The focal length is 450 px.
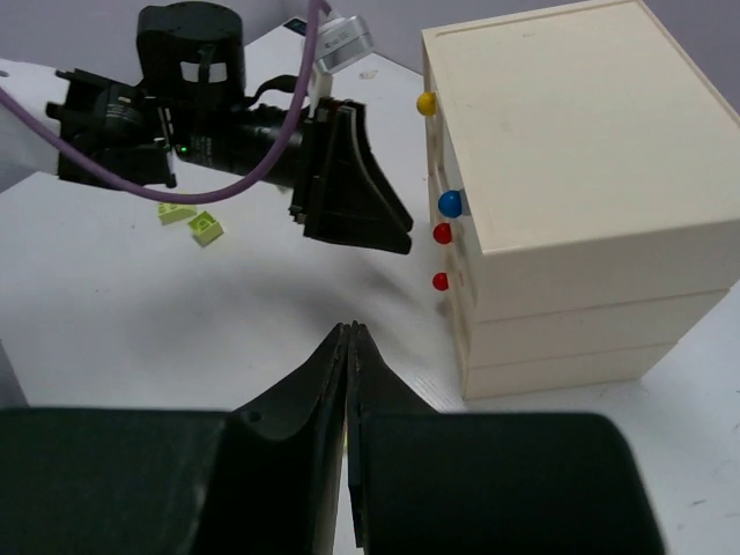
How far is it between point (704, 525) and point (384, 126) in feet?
1.921

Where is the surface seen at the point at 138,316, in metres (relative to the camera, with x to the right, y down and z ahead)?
(-0.282, 0.039, 0.546)

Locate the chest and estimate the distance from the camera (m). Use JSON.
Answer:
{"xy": [555, 174], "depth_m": 0.264}

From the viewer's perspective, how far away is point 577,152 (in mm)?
271

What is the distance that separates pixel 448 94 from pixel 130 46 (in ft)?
2.288

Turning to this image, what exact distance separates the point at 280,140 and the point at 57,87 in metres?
0.163

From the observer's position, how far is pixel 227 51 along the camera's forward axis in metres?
0.304

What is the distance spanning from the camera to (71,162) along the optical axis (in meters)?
0.326

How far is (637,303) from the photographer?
0.983ft

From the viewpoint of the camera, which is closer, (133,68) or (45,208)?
(45,208)

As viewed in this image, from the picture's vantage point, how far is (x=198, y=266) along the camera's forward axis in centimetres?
57.6

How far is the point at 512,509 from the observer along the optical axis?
1.17 inches

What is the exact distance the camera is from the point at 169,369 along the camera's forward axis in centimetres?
50.2

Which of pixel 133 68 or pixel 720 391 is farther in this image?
pixel 133 68

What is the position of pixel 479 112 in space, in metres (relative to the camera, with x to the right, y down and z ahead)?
(0.073, -0.115, 0.302)

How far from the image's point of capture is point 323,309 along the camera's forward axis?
516 mm

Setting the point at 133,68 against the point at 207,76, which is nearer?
the point at 207,76

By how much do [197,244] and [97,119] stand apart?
0.291 m
